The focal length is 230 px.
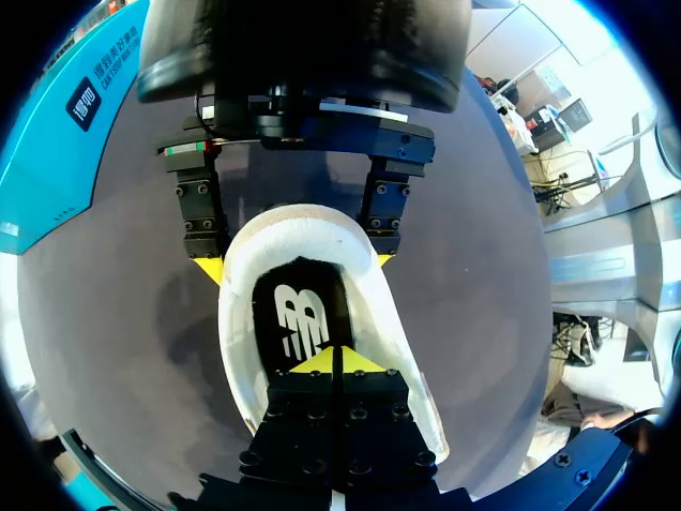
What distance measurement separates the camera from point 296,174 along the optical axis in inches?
7.31

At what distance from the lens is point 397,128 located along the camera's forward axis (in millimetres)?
81

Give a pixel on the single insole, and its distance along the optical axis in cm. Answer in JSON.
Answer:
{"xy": [303, 320], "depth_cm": 12.6}

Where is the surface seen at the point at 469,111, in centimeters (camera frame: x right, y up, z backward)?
(21.0, 23.6, -27.1)

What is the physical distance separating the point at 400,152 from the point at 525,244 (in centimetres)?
30.4

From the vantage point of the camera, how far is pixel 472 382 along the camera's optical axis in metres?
0.203

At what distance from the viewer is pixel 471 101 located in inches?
11.06

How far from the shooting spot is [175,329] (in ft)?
0.467

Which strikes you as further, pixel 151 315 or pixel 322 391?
pixel 151 315

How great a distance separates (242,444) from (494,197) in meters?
0.403

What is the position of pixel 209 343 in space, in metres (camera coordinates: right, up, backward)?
(-0.104, -0.069, -0.149)

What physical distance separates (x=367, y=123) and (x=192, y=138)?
7.7 centimetres

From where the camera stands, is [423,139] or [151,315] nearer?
[423,139]

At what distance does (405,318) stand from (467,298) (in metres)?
0.082

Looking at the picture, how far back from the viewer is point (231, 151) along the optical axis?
0.570 feet

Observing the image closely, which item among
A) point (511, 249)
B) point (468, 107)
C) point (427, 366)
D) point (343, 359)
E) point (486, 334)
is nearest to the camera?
point (343, 359)

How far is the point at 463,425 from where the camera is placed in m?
0.193

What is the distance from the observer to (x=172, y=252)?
0.494ft
